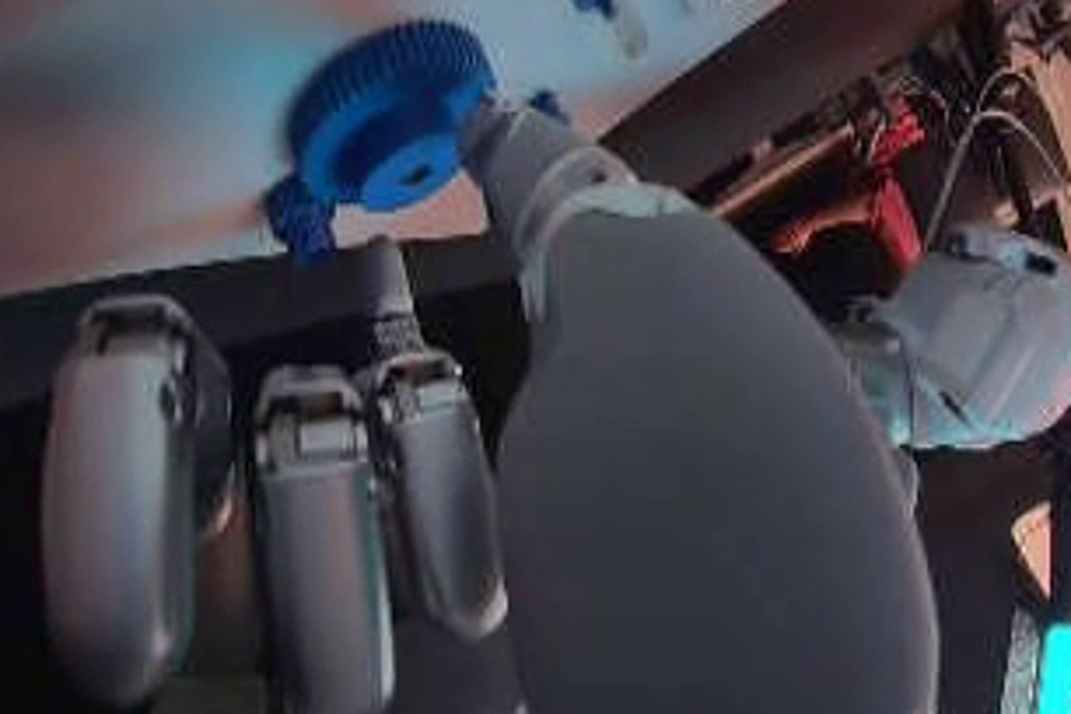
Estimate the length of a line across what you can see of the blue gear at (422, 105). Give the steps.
True size ≈ 5.7 cm
Edges: (296, 160), (492, 76)
Size in pixels = √((492 − 296)² + (160 − 76)²) = 213 px
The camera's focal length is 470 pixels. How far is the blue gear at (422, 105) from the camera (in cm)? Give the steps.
Depth = focal length × true size / size in pixels = 470 × 5.7 / 213 = 12.6 cm
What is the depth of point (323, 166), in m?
0.122
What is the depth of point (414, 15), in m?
0.106
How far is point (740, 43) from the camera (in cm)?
22.4
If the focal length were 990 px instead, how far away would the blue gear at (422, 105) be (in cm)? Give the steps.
Depth = focal length × true size / size in pixels = 990 × 5.7 / 213 = 26.5 cm
